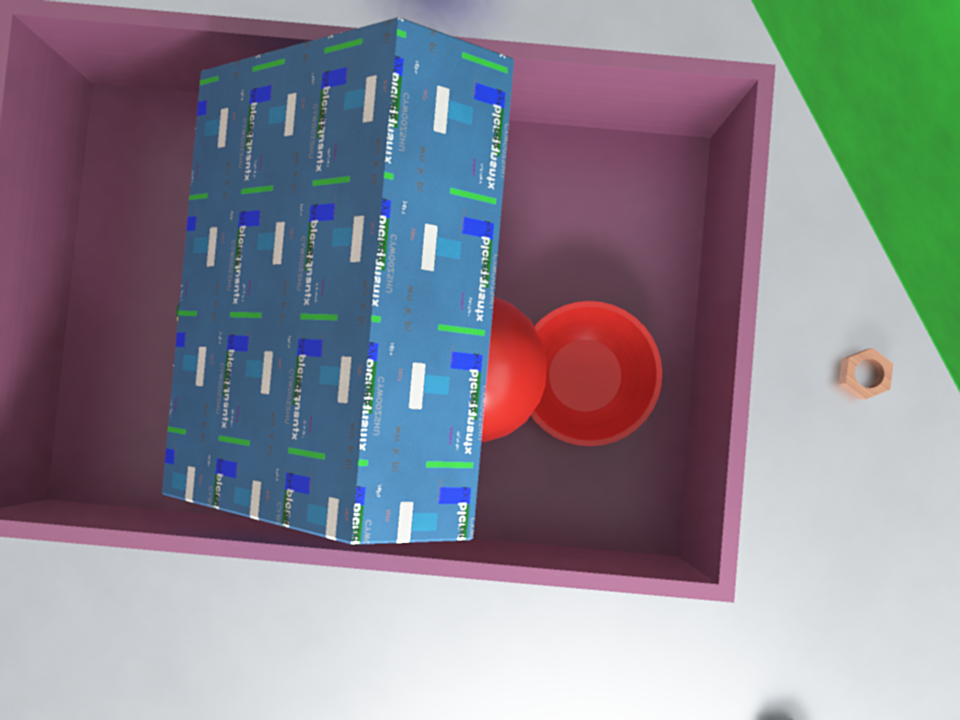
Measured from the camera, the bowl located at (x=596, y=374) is 67.1 cm away.
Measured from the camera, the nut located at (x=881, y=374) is 66.9 cm away.
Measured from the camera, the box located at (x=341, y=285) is 46.6 cm away.
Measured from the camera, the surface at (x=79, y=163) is 67.5 cm away.
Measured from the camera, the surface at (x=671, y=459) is 67.2 cm away.
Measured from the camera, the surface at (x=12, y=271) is 59.4 cm away.
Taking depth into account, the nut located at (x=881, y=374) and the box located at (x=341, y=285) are 35.3 cm apart.
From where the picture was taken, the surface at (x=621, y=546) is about 66.9 cm away.
